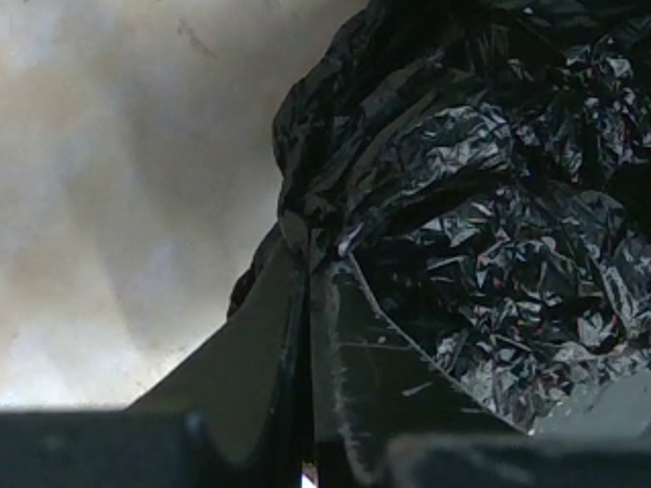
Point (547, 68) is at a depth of 156 mm.
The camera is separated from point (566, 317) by 151 mm.
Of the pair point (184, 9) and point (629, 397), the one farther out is point (629, 397).
